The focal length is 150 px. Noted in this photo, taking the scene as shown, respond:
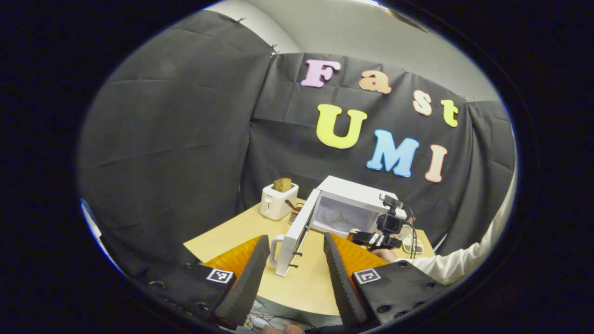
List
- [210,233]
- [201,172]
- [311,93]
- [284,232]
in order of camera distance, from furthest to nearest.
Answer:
[311,93] > [201,172] > [284,232] > [210,233]

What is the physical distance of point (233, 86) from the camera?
2.595 ft

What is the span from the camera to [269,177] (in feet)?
3.773

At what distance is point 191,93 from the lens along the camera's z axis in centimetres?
56.1

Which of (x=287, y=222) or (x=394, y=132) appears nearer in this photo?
(x=287, y=222)

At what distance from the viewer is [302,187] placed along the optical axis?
3.660 feet

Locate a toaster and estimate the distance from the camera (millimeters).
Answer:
(278, 201), 715 millimeters

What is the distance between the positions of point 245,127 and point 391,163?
3.708ft

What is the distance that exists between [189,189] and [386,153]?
53.50 inches

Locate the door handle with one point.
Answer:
(276,248)

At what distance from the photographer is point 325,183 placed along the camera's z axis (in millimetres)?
770

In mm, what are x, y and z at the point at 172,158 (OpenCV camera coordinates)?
(-684, -75, 597)

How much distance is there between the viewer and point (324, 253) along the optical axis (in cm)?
53.9

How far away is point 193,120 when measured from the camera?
64.7 centimetres

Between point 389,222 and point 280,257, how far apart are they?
0.325m

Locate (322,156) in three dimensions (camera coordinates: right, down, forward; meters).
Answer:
(0.182, -0.122, 1.058)

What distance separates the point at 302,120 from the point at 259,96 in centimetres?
44.0

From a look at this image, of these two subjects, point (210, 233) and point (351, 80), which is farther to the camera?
point (351, 80)

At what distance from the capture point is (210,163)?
0.845 meters
